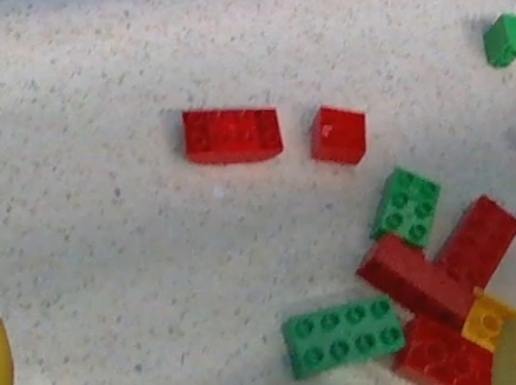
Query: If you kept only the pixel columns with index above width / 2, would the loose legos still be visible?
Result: yes
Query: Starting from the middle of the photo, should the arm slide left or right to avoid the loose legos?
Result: left
